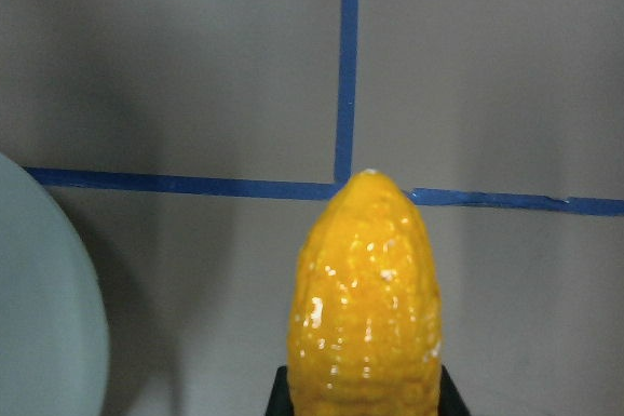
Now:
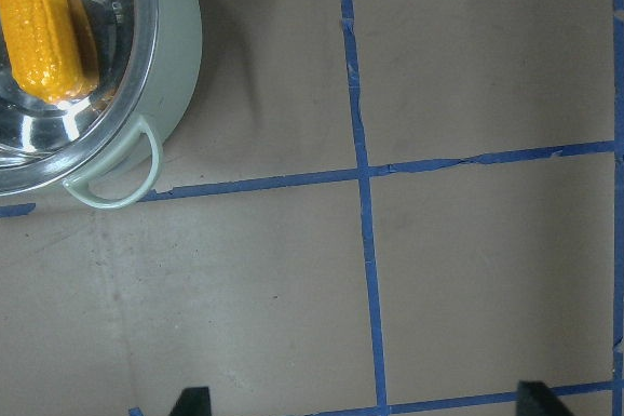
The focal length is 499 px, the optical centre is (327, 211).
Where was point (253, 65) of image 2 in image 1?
[182, 408]
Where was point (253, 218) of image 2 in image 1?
out of view
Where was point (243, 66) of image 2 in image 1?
[168, 407]
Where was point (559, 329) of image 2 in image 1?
out of view
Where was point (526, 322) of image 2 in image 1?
out of view
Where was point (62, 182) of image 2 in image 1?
out of view
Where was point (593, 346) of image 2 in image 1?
out of view
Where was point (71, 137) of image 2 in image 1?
out of view
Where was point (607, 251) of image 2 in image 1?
out of view
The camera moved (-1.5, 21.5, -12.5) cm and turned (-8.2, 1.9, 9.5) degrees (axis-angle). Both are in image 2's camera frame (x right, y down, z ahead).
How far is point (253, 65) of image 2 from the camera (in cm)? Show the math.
Same point in image 1: (182, 408)
Lens distortion: small
With the camera's turn undone = (182, 408) rotated by (8.2, -1.9, -9.5) degrees = (199, 352)
Parallax in y = 352 − 65 = 287 px
Pixels from centre = 352 − 211 = 141 px
Depth = (focal length × move down − pixels from centre × move ahead) ÷ parallax = (499 × 21.5 − 141 × (-12.5)) ÷ 287 = (10728.5 − (-1762.5)) ÷ 287 = 12491 ÷ 287 = 43.5 cm
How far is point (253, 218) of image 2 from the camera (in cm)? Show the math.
Same point in image 1: out of view, so can't triangulate
Depth by eye ≈ 45.9 cm
